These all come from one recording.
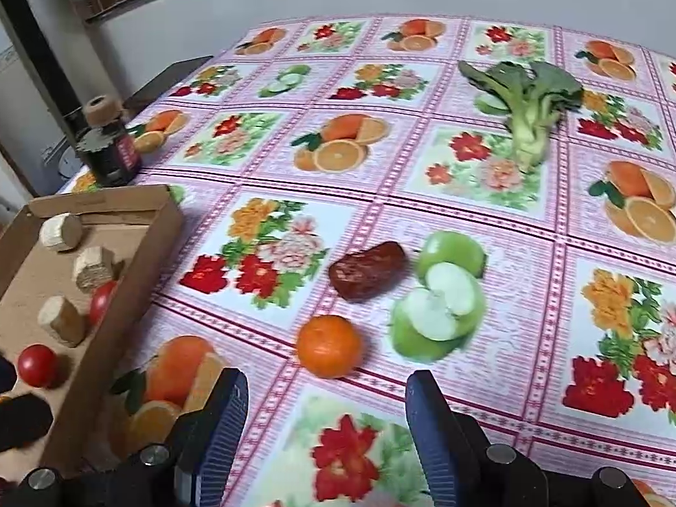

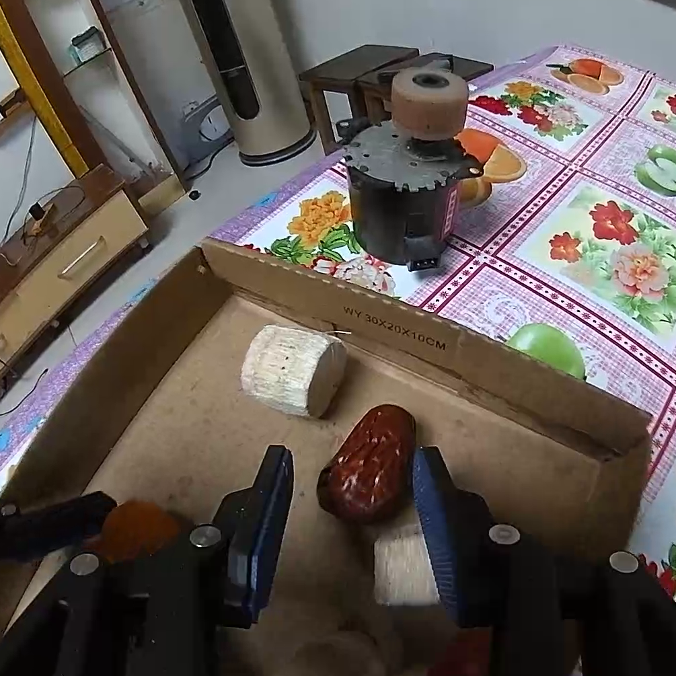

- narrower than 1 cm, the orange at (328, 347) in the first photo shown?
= no
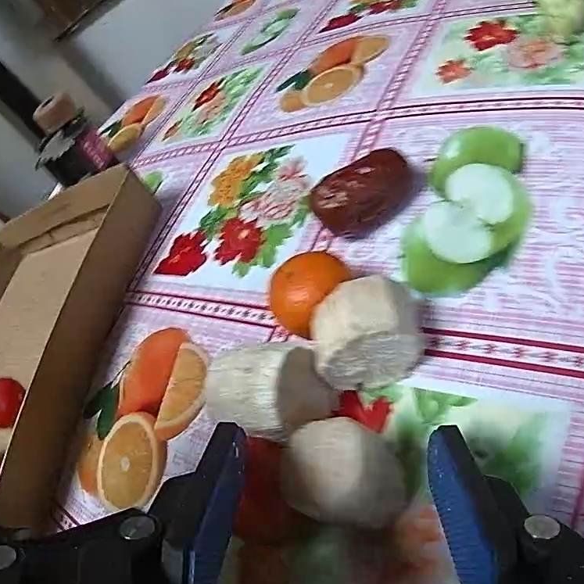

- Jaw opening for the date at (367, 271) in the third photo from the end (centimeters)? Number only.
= 2.6
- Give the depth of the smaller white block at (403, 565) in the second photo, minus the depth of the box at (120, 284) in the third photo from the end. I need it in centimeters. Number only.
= -11.6
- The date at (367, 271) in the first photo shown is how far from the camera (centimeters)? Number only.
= 20.8
